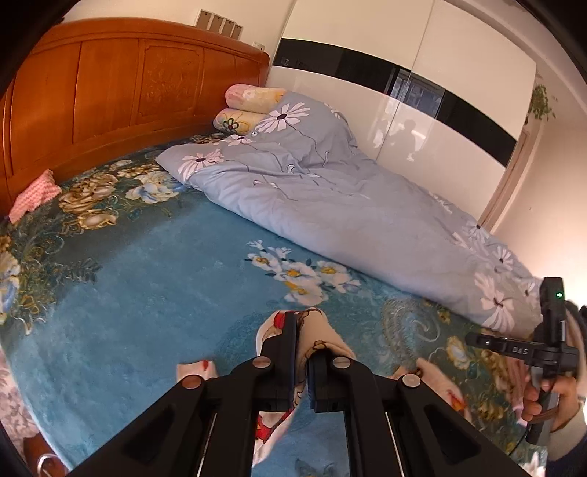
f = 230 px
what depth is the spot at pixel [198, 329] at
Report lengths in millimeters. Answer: 277
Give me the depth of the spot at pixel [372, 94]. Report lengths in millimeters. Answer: 1267
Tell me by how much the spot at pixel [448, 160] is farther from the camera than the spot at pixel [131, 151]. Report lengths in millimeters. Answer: 672
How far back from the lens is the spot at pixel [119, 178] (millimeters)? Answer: 497
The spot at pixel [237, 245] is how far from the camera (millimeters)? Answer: 437
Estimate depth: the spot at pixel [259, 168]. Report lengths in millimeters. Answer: 579
